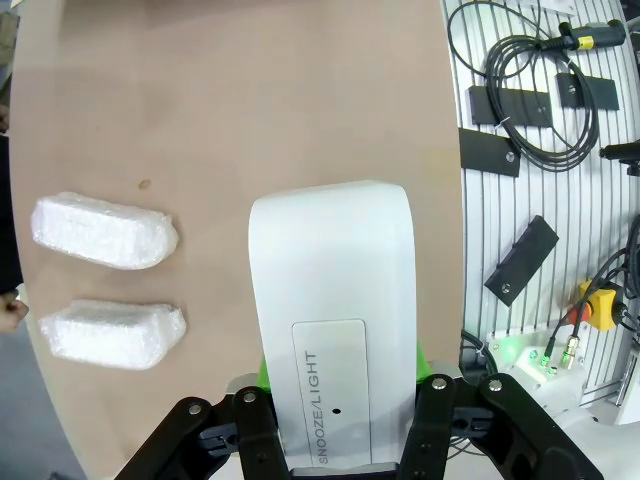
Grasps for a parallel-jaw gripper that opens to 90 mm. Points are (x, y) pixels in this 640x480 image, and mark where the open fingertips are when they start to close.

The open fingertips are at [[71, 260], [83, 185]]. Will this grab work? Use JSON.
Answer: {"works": true}

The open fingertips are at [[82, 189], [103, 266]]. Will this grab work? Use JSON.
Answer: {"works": true}

